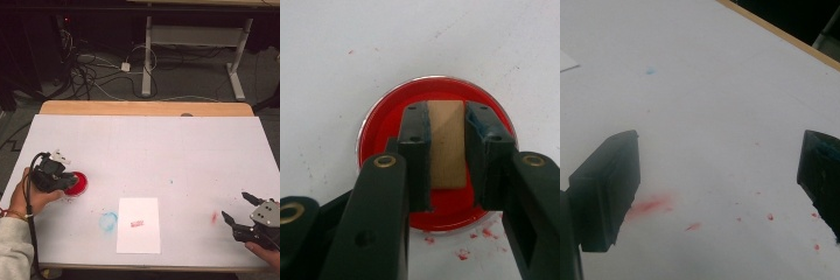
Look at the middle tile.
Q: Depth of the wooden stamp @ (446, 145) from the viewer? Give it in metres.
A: approx. 0.105 meters
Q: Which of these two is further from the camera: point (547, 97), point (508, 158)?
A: point (547, 97)
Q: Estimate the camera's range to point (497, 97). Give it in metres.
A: approx. 0.141 meters
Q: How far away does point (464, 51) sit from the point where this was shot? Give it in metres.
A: approx. 0.149 meters
